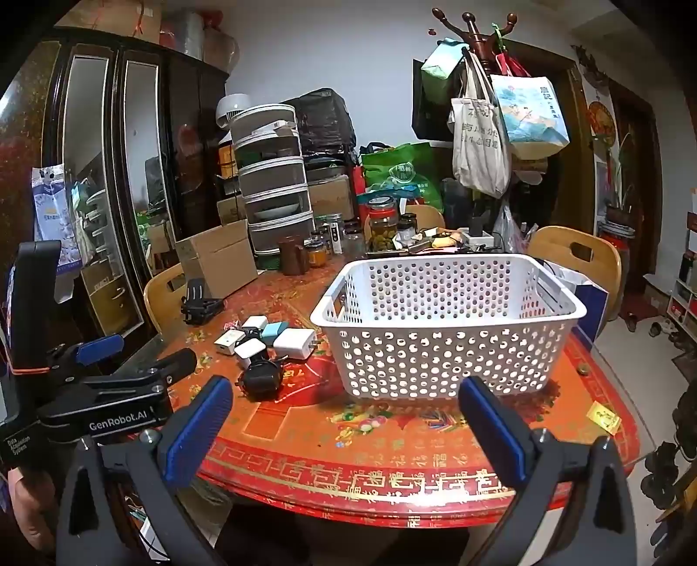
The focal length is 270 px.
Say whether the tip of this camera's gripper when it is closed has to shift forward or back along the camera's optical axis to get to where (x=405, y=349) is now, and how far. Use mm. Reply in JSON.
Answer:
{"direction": "forward", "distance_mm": 138}

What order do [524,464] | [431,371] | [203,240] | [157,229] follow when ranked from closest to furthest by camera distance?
[524,464], [431,371], [203,240], [157,229]

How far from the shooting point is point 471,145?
2.764ft

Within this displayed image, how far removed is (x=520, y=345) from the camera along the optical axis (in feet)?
0.768

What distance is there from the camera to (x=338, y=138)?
1.224 meters

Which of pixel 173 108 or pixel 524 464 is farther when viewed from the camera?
pixel 173 108

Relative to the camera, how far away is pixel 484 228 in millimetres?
1082

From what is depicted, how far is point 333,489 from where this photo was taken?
21.5cm

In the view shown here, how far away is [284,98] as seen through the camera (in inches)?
55.42

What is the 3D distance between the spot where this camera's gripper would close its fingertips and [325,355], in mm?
313

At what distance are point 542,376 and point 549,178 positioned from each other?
1212mm

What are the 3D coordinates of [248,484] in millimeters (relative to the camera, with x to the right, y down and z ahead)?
(-104, 199, 224)

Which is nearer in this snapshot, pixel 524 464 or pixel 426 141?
pixel 524 464

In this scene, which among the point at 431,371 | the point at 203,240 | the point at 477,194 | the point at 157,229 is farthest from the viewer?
the point at 157,229

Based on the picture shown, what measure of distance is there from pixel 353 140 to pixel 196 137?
94.0 centimetres

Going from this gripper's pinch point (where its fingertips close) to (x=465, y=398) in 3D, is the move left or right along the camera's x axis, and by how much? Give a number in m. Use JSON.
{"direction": "right", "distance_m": 0.049}

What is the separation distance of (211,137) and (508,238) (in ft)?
5.680

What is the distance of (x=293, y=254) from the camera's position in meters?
0.836

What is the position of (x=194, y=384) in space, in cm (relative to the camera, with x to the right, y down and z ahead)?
(-27.5, 15.4, 41.3)

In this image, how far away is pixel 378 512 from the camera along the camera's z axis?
0.185 meters

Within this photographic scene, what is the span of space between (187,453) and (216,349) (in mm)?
501

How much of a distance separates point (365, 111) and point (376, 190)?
2.072 ft

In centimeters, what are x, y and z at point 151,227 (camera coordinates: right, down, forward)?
(-145.8, -53.6, 157.1)

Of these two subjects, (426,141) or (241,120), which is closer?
(241,120)

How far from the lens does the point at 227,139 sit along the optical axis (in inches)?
54.30

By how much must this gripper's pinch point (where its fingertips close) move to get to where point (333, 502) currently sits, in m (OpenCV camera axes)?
(-0.013, 0.156, 0.072)

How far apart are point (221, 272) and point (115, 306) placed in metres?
0.805
